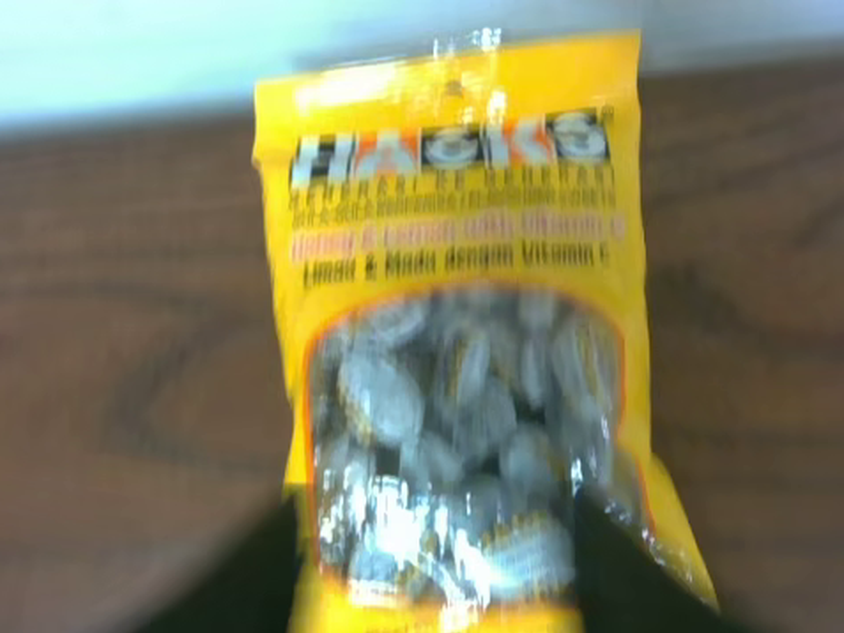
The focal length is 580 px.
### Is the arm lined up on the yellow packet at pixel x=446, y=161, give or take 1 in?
no

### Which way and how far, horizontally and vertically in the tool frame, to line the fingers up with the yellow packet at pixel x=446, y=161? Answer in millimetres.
4 right, 44 up

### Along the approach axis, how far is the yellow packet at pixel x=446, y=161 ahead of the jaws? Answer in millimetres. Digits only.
87

